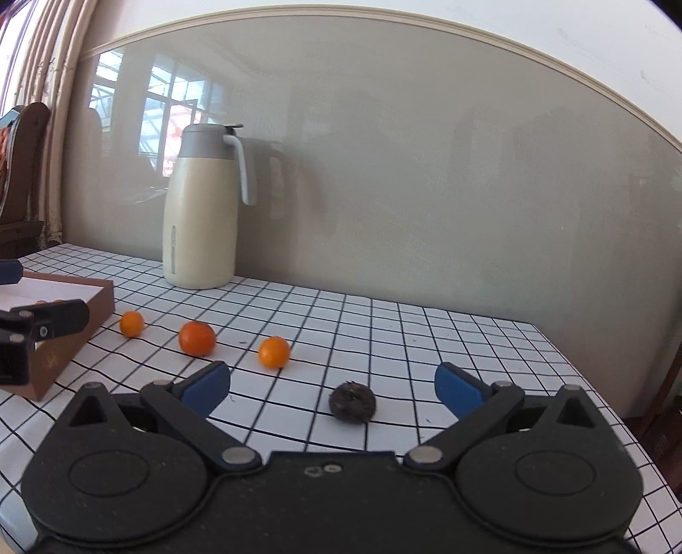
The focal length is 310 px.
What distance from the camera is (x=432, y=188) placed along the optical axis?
0.538 metres

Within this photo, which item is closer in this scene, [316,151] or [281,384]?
[281,384]

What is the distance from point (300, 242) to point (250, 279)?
0.118 metres

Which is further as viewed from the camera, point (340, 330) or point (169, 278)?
point (169, 278)

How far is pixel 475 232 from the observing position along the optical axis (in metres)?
0.549

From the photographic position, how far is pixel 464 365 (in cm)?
38.4

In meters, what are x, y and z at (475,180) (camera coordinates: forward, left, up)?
(0.521, -0.263, 0.201)

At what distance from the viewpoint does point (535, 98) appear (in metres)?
0.449

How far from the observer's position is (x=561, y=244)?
527 mm

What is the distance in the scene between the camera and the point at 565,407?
0.223ft

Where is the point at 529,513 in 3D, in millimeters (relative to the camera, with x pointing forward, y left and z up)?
(35, -33, -37)

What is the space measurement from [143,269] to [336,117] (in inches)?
18.52

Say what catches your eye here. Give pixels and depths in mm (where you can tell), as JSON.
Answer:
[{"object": "dark wooden chair", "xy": [26, 171]}, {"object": "dark fruit", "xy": [353, 402], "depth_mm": 260}]

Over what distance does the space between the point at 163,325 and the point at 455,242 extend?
1.659 feet

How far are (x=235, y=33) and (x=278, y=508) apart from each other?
0.745 m

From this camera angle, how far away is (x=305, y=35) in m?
0.473

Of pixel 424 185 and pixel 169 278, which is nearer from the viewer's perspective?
pixel 169 278

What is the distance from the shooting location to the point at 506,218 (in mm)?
532
